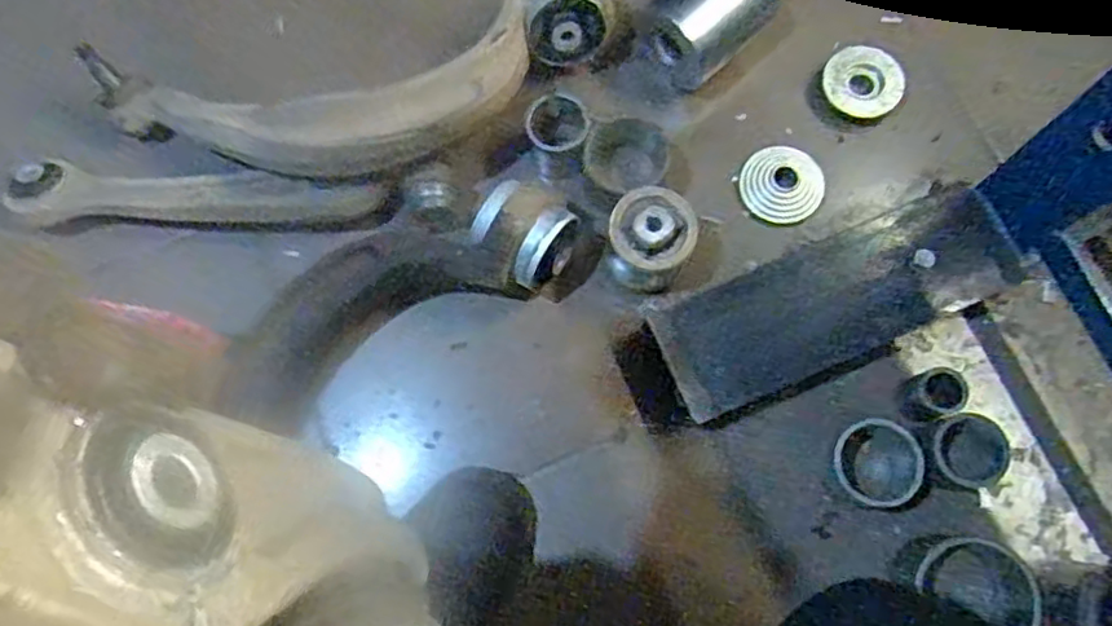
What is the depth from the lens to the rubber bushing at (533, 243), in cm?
65.2
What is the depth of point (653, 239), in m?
0.625
